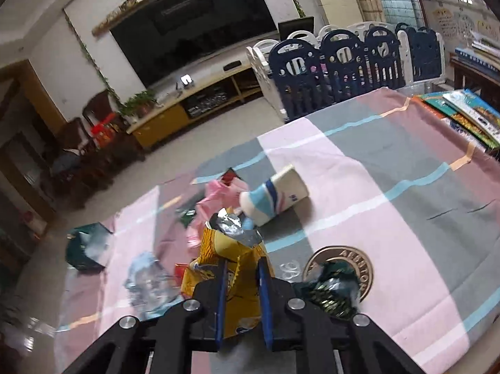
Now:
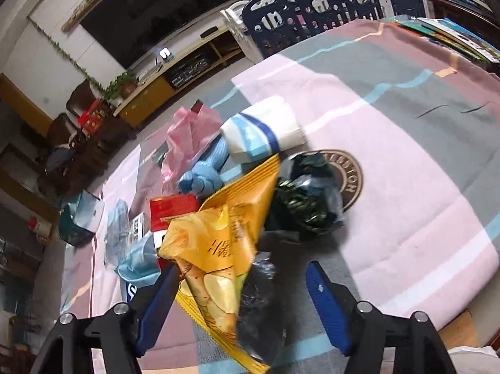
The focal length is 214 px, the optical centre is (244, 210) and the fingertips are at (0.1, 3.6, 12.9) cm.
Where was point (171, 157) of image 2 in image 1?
[200, 227]
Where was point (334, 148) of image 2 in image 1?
[352, 246]
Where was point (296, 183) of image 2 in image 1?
[328, 287]
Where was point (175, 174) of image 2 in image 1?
[202, 243]
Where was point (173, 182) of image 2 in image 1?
[199, 250]
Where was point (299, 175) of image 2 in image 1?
[329, 278]
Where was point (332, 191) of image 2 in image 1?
[355, 293]
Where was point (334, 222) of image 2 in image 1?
[353, 314]
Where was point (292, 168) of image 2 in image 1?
[321, 272]
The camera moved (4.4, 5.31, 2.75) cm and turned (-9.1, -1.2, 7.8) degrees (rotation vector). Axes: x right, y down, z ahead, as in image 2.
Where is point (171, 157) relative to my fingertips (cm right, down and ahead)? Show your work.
In image 1: (200, 227)
Lens distortion: too large to triangulate
Estimated depth ≈ 24.9 cm
Right of the camera ≈ -9.1 cm
Down from the camera ≈ -6.5 cm
Offset = (right, down, depth) - fingertips = (-9.1, -6.5, 24.9) - (0.1, 3.6, 12.9) = (-9.2, -10.1, 12.0) cm
If I closed now, would that point be between the fingertips? no
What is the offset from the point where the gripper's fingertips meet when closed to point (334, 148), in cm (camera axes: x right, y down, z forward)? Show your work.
In image 1: (352, 246)
Lens distortion: too large to triangulate
Estimated depth ≈ 20.2 cm
Right of the camera ≈ 9.3 cm
Down from the camera ≈ -6.4 cm
Offset = (right, down, depth) - fingertips = (9.3, -6.4, 20.2) - (0.1, 3.6, 12.9) = (9.2, -10.0, 7.3) cm
If I closed now, would that point be between the fingertips? no
